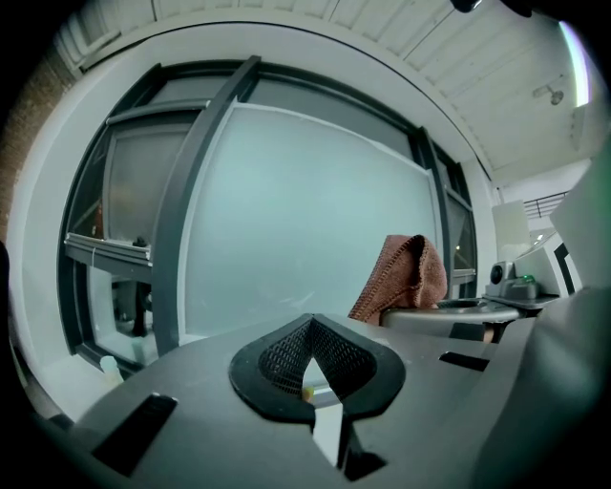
<question>Could you check if the spot at (x=292, y=117) is closer to the camera than 10 inches?</question>
<answer>No</answer>
<question>Need to know the nearer one: the spot at (x=215, y=308) or the cloth at (x=401, y=278).</question>
<answer>The cloth at (x=401, y=278)</answer>
<question>is the spot at (x=352, y=278) closer than 20 inches to the camera</question>
<answer>No</answer>
